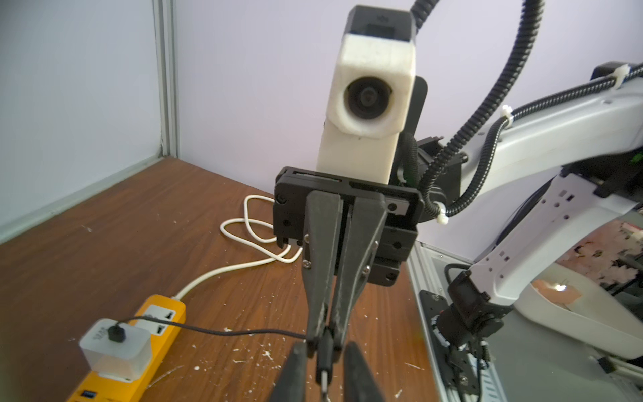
The white cube charger seen at (114, 344) sits 24.3 centimetres from the gripper's fingertips.
Seen from the wrist camera, the black charging plug seen at (325, 355) is offset from the fingertips by 0.1 centimetres right.
